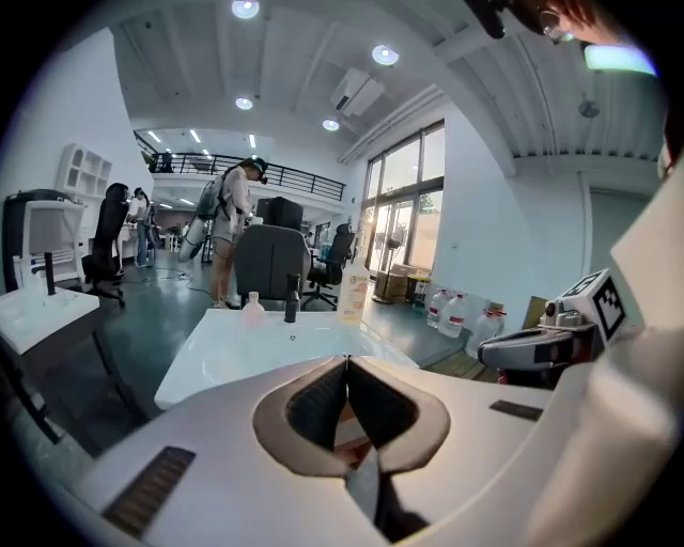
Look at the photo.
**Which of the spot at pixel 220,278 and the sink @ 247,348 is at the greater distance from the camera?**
The spot at pixel 220,278

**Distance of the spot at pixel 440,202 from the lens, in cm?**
Roughly 297.1 cm

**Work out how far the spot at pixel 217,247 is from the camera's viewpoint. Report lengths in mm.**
Roughly 1193 mm

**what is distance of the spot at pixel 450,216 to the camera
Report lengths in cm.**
Roughly 252.7 cm

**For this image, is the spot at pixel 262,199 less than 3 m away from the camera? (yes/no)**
Yes

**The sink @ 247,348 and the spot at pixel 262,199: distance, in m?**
Roughly 1.782 m

